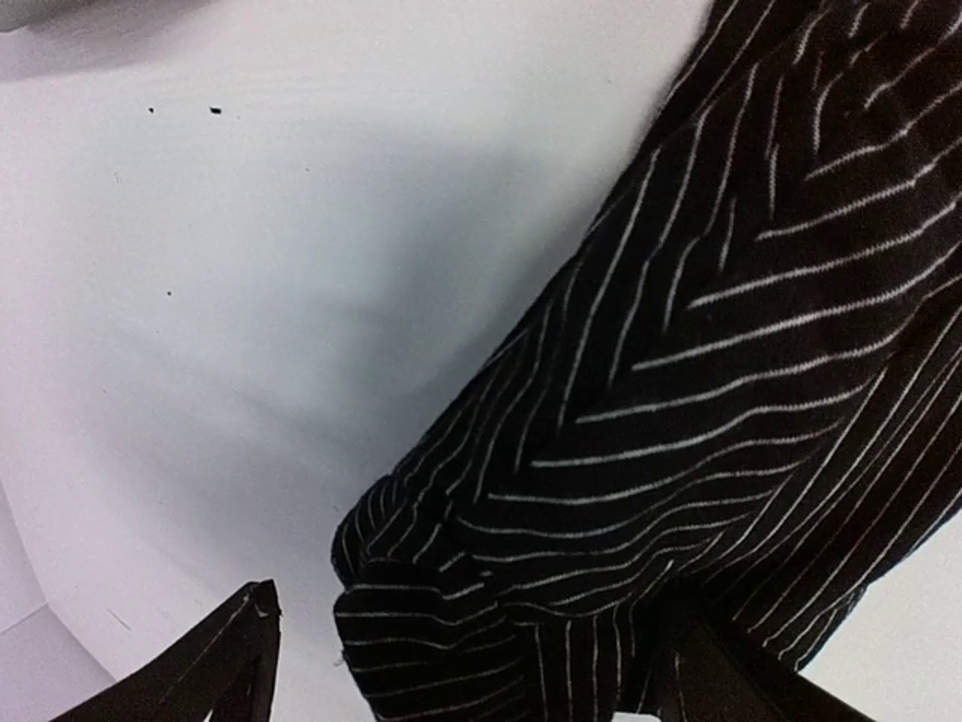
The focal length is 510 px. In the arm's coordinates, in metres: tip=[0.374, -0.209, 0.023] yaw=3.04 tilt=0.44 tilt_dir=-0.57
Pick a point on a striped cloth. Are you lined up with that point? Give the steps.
Striped cloth: at (716, 412)
Spot straight below the gripper: (465, 617)
Error right in the image: about 0.038 m
Error up in the image: about 0.053 m
Image right, in the arm's axes = (cos(yaw), sin(yaw)) = (cos(3.04), sin(3.04)) = (-0.995, 0.101)
Image up, in the arm's axes = (-sin(yaw), cos(yaw)) = (-0.101, -0.995)
Move = error right * image right + error up * image up = 0.038 * (-0.995, 0.101) + 0.053 * (-0.101, -0.995) = (-0.043, -0.049) m
New position = tip + move = (0.374, -0.209) + (-0.043, -0.049) = (0.331, -0.258) m
Length of the move = sqrt((-0.043)^2 + (-0.049)^2) = 0.065 m
Lined up (within 0.02 m)? 0.065 >= 0.02, so no
